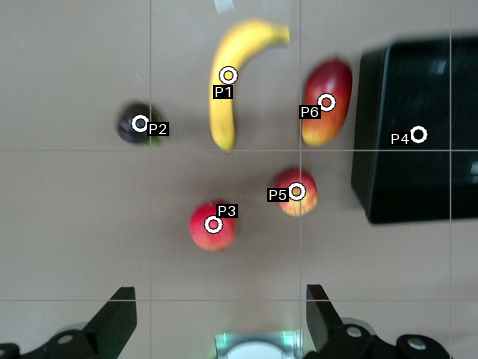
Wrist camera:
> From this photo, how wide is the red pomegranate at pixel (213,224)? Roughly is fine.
approximately 75 mm
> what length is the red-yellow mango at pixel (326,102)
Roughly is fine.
approximately 116 mm
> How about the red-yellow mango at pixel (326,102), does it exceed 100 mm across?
no
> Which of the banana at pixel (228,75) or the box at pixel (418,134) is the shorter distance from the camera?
the banana
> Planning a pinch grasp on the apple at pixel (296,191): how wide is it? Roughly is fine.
approximately 62 mm
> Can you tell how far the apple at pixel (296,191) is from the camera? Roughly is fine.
approximately 434 mm
